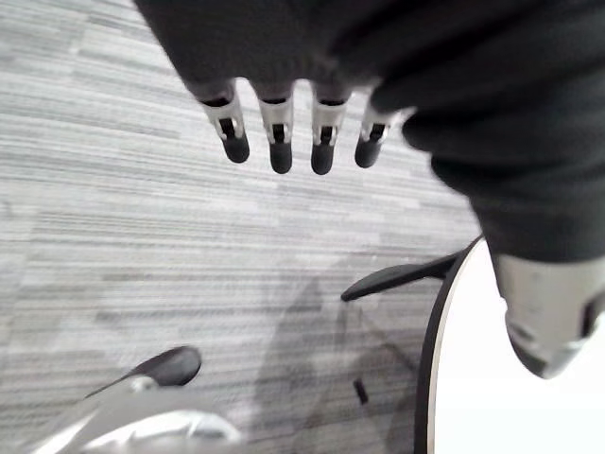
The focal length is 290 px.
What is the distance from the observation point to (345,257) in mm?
649

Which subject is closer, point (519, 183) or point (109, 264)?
point (519, 183)

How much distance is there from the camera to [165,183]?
574 mm

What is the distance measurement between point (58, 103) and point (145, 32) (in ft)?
0.95

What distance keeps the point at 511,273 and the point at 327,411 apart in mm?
548

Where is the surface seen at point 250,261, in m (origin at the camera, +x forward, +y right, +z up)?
(0.574, -0.122, -0.052)

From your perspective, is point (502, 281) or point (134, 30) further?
point (134, 30)

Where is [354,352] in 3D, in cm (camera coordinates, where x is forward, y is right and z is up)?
(57.3, 8.7, -23.4)

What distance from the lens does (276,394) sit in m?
0.50

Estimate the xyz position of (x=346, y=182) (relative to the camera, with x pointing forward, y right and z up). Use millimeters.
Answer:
(731, 92, 137)

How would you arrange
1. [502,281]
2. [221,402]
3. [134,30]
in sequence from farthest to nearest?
[134,30]
[221,402]
[502,281]

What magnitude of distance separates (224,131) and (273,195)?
0.54 metres

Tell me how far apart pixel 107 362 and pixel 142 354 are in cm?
4.8

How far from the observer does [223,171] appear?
2.061ft

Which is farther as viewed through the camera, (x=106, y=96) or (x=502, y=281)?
(x=106, y=96)

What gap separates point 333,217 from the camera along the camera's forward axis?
0.68m

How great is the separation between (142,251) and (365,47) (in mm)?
569

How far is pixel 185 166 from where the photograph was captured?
1.973 ft

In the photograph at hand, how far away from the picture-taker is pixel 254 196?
631mm

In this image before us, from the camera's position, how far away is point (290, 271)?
596mm

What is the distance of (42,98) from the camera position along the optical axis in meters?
0.55

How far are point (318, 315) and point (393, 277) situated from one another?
169mm

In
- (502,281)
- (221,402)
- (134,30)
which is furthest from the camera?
(134,30)
